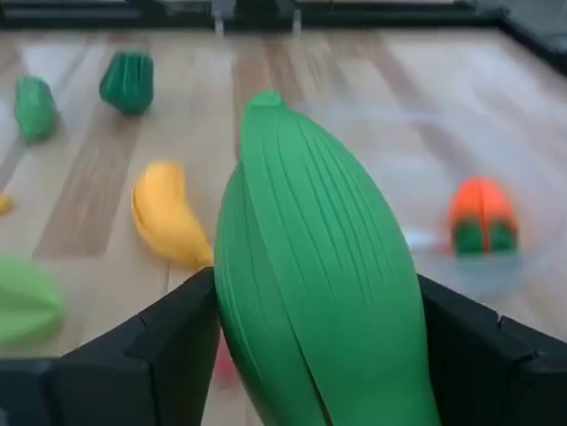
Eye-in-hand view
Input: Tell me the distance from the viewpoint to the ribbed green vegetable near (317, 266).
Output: around 74mm
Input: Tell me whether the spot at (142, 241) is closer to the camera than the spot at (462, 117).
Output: yes
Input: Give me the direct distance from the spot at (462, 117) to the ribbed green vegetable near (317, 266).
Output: around 382mm
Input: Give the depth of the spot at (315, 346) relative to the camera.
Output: around 71mm
